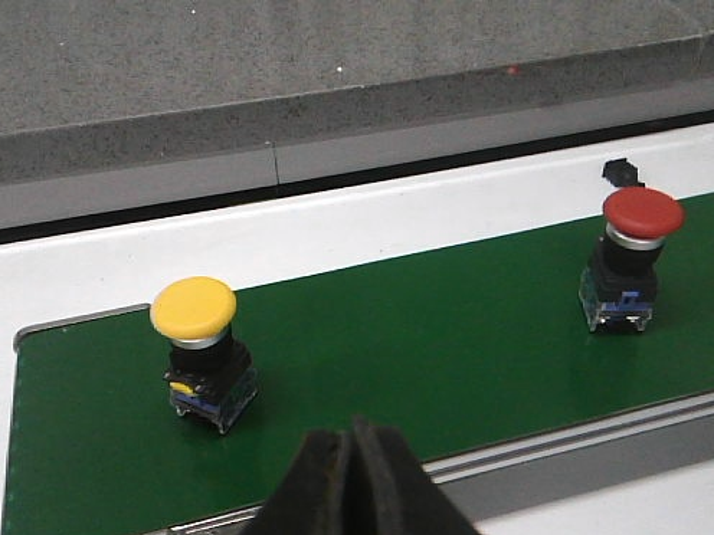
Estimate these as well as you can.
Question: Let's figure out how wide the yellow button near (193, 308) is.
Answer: ~1.4 inches

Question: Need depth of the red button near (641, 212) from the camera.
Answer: ~13.8 inches

